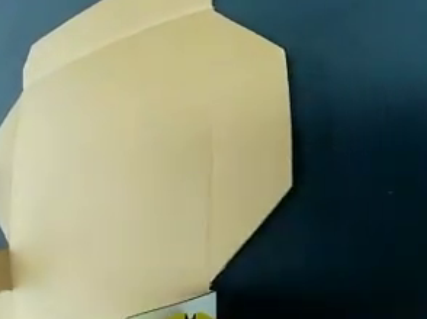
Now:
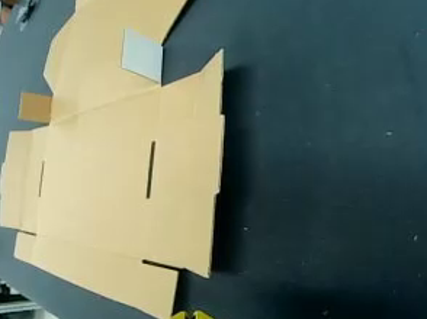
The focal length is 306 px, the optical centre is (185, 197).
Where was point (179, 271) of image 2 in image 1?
out of view
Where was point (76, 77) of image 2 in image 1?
[41, 242]
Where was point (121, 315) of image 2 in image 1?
out of view
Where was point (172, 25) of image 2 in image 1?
[241, 249]
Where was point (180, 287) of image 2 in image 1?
out of view
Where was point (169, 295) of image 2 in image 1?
out of view
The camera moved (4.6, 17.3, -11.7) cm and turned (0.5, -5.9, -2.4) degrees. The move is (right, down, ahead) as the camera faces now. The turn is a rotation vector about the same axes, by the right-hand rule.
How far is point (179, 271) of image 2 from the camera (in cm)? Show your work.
In image 1: out of view, so can't triangulate
Depth ≈ 21.1 cm
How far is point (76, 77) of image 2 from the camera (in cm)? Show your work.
In image 1: (41, 242)
Lens distortion: too large to triangulate
Depth ≈ 32.7 cm
